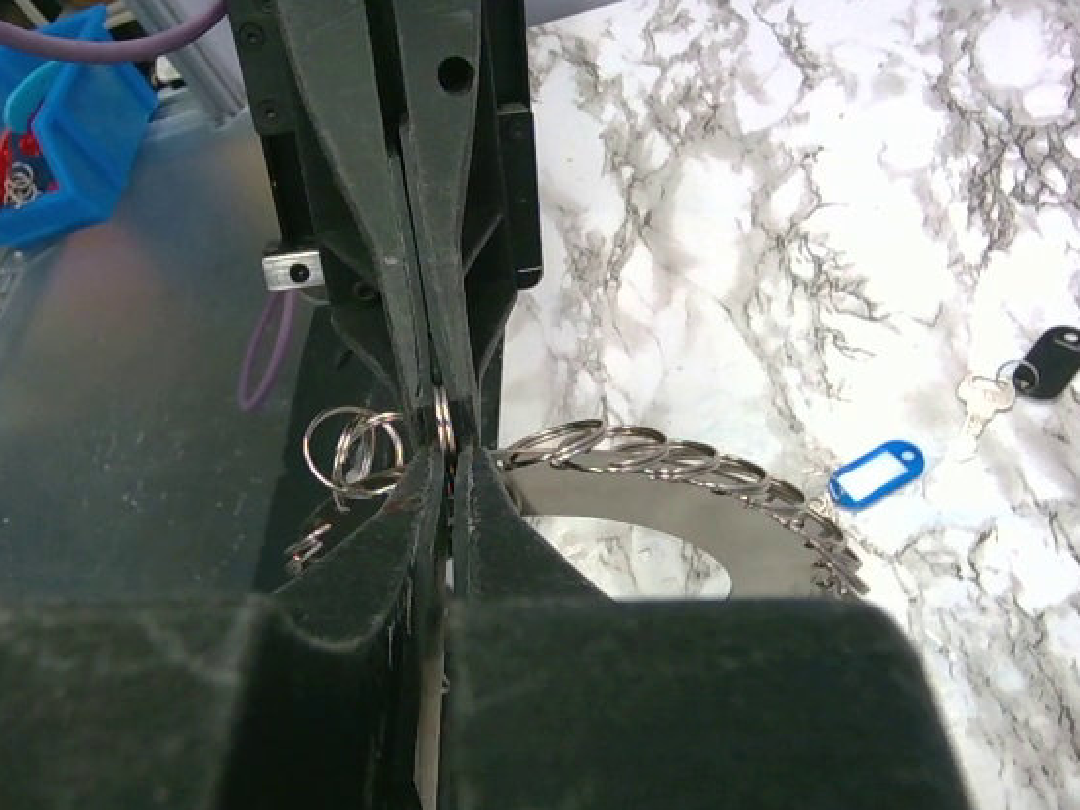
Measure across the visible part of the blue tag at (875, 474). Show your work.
Actual size ≈ 4.9 cm
Edges: (832, 498), (918, 451)
Size in the image = sqrt((918 - 832)^2 + (498 - 451)^2) = 98 px
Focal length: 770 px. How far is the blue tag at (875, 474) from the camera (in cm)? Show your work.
Depth = focal length * actual size / size in the image = 770 * 4.9 / 98 = 38.5 cm
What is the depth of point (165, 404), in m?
0.60
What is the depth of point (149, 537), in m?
0.53
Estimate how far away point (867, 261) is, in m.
0.45
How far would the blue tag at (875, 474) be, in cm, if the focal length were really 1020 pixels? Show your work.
Depth = focal length * actual size / size in the image = 1020 * 4.9 / 98 = 51.0 cm
